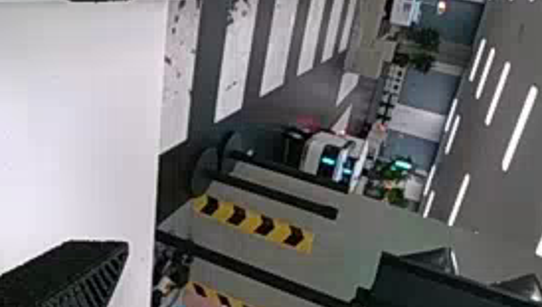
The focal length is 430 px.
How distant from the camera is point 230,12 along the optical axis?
8.031ft

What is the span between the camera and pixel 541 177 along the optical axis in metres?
4.556

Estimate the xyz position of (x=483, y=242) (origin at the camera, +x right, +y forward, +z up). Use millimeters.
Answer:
(1432, 2867, -599)

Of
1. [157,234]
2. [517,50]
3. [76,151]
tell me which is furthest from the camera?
[517,50]

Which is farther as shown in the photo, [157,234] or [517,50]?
[517,50]

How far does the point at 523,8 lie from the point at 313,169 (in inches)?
241.96

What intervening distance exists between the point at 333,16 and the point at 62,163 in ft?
15.511

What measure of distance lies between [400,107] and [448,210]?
5.508 metres

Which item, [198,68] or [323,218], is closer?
[198,68]

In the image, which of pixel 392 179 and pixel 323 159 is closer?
pixel 323 159

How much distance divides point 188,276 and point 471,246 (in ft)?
6.138

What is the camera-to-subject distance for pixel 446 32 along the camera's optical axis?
43.279 ft

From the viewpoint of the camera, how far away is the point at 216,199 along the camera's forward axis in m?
2.796

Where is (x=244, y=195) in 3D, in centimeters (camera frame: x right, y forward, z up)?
(-17.0, 284.6, -26.7)

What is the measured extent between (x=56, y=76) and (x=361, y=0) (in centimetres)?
633.7

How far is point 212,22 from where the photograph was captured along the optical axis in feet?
7.499

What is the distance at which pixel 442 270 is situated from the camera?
1796 mm

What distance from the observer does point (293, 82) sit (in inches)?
164.09

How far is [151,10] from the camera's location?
56.9 cm

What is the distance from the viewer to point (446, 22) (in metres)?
13.124

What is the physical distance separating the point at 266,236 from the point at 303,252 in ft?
0.800

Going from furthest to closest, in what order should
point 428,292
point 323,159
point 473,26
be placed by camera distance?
point 473,26, point 323,159, point 428,292

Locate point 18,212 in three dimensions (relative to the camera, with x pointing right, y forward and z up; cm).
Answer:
(-26.9, 47.3, -6.3)
